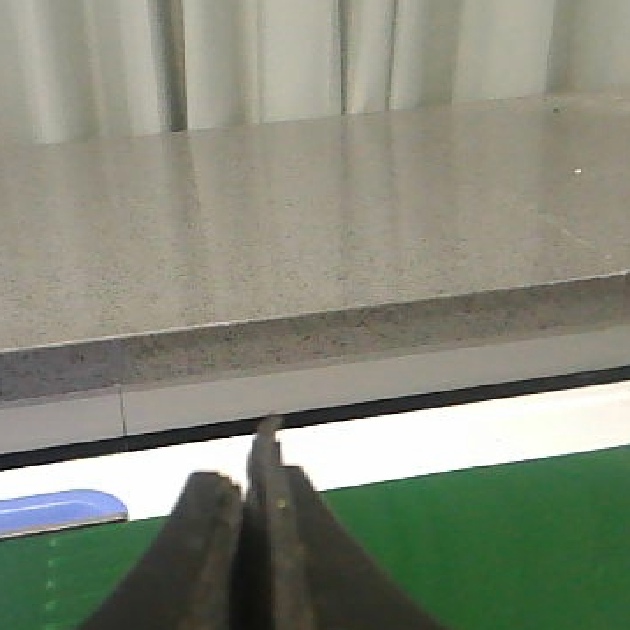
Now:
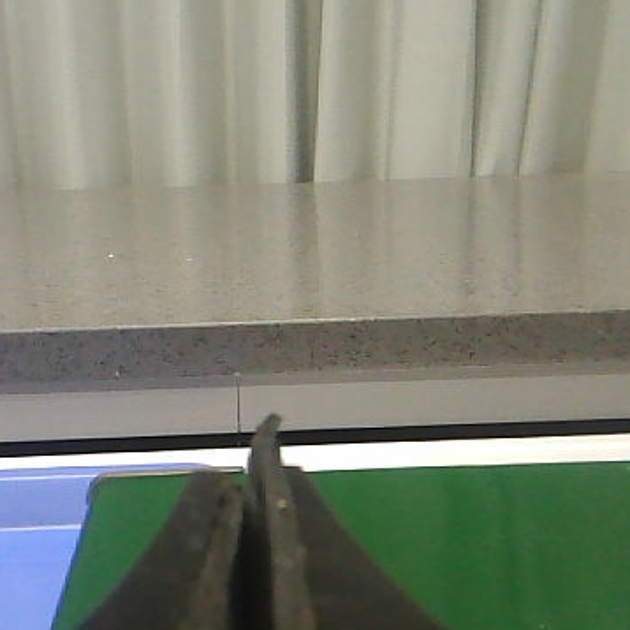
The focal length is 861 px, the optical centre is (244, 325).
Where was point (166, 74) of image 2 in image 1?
[21, 24]
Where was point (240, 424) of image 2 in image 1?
[125, 428]
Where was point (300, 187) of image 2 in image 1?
[173, 139]
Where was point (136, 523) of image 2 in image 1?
[20, 593]
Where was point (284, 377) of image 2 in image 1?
[164, 383]
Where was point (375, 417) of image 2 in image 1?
[257, 411]
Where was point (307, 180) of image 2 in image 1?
[180, 128]
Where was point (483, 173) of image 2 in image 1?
[355, 110]
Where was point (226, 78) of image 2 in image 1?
[86, 25]
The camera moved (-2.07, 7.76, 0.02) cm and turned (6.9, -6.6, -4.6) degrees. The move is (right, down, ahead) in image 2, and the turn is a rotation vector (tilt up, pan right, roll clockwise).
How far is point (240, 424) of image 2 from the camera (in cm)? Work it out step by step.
Same point in image 1: (125, 428)
Lens distortion: small
Without the rotation = (125, 428) rotated by (-6.9, 6.6, 4.6) degrees = (211, 528)
Disparity in y = 528 - 424 = 104 px
Pixels from centre = 528 - 325 = 203 px
Depth = (focal length * move down - pixels from centre * move ahead) / disparity = (861 * 7.76 - 203 * 0.02) / 104 = (6681.36 - 4.06) / 104 = 6677.3 / 104 = 64.2 cm
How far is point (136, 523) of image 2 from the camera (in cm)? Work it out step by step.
Same point in image 1: (20, 593)
Lens distortion: small
Without the rotation = (20, 593) rotated by (-6.9, 6.6, 4.6) degrees = (91, 688)
Disparity in y = 688 - 523 = 165 px
Pixels from centre = 688 - 325 = 363 px
Depth = (focal length * move down - pixels from centre * move ahead) / disparity = (861 * 7.76 - 363 * 0.02) / 165 = (6681.36 - 7.26) / 165 = 6674.1 / 165 = 40.4 cm
